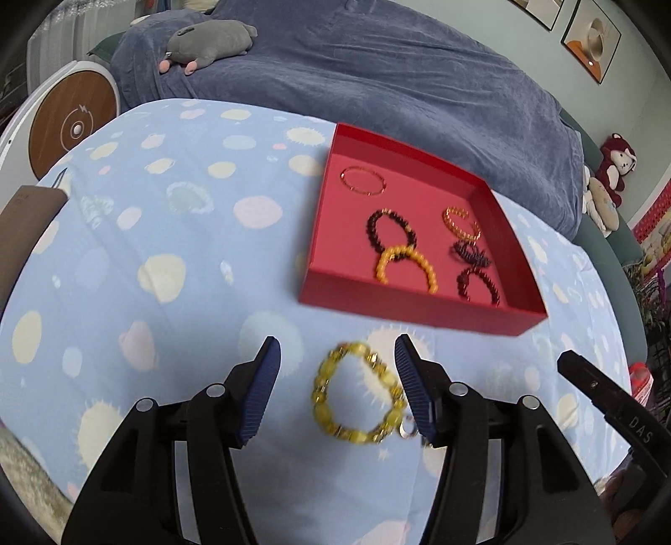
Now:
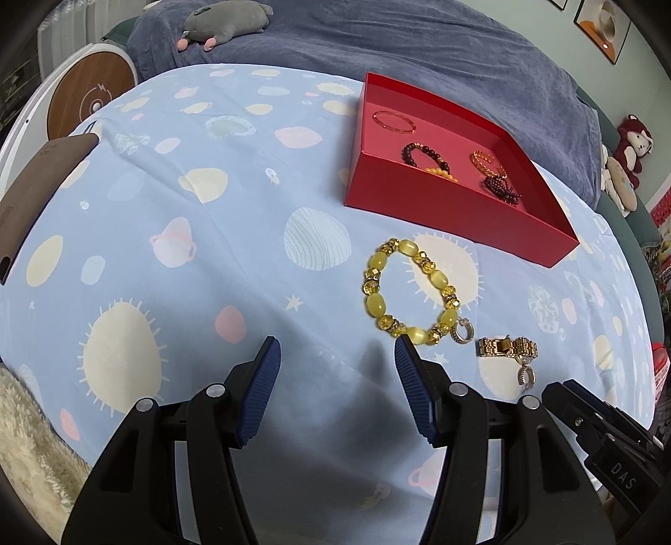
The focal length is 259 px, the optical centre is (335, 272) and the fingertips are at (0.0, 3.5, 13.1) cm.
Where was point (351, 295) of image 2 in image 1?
[301, 404]
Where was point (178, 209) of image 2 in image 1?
[139, 309]
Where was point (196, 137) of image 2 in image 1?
[156, 208]
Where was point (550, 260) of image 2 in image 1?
[516, 331]
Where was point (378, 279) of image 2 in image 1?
[326, 388]
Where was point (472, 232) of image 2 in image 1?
[431, 322]
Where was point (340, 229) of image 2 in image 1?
[293, 334]
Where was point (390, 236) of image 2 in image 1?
[341, 340]
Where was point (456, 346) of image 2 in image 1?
[400, 442]
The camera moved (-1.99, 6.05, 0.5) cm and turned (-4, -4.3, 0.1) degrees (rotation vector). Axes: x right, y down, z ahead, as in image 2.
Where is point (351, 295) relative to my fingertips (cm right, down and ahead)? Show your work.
Same point in image 1: (301, 404)
Lens distortion: too large to triangulate
Depth by eye: about 15.1 cm
Right of the camera = (x - centre x) * depth / focal length = (351 - 335) * 15.1 / 259 = 0.9 cm
Down from the camera = (y - centre y) * depth / focal length = (295 - 272) * 15.1 / 259 = 1.3 cm
Offset = (right, down, depth) - fingertips = (0.9, 1.3, 15.1) - (0.0, 3.5, 13.1) = (0.9, -2.2, 2.0) cm
If I closed now, would that point be between the fingertips? no
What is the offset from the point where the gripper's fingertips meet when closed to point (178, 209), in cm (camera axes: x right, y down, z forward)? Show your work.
Same point in image 1: (139, 309)
Lens distortion: too large to triangulate
Depth by eye: about 15.5 cm
Right of the camera: about -11.1 cm
Down from the camera: about -4.5 cm
Offset = (right, down, depth) - fingertips = (-11.1, -4.5, 15.5) - (0.0, 3.5, 13.1) = (-11.1, -8.0, 2.4) cm
If I closed now, would that point be between the fingertips? no
